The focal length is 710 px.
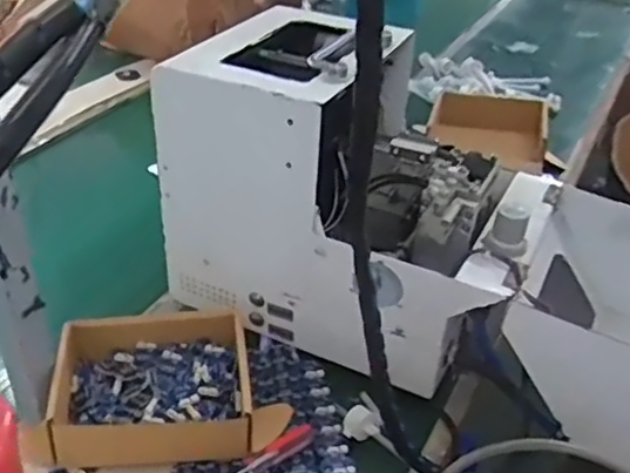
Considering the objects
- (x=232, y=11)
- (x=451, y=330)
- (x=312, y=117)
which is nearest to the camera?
(x=312, y=117)

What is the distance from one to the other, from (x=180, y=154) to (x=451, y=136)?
27.62 inches

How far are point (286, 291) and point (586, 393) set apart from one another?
0.27 meters

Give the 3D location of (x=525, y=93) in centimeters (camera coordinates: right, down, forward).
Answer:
(39.2, -26.8, 135.9)

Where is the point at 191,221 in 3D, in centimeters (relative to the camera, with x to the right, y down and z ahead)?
(-12.0, -1.5, 68.8)

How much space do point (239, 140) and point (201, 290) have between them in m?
0.19

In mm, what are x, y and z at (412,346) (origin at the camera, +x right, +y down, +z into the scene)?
(88, 100, 644)

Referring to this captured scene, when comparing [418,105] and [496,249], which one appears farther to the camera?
[418,105]

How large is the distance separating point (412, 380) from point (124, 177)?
95.9cm

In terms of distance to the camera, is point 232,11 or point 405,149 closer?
point 405,149

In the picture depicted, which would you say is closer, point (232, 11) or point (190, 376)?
point (190, 376)

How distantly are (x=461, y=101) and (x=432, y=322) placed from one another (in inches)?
25.85

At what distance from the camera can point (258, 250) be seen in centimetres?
66.9

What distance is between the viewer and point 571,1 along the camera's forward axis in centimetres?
216.6

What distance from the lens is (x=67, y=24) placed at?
19.0 cm

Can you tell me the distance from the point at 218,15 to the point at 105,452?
2.920ft

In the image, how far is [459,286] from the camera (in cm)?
58.8

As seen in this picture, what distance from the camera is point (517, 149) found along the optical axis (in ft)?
3.89

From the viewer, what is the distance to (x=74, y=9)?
19.0 cm

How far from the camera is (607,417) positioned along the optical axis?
1.940 feet

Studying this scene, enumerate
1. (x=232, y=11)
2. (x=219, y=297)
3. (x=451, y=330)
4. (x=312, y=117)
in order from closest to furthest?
(x=312, y=117) < (x=451, y=330) < (x=219, y=297) < (x=232, y=11)

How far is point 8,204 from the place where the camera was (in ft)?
1.67

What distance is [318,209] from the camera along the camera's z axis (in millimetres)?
612
